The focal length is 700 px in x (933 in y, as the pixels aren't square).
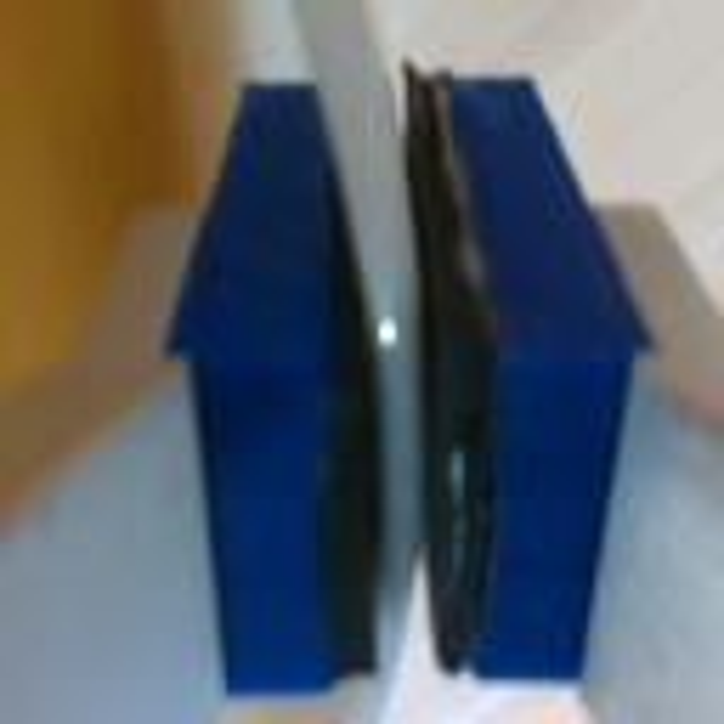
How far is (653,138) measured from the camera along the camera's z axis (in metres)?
0.144

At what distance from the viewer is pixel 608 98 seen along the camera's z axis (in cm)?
14.0

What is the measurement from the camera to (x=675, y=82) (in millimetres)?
139
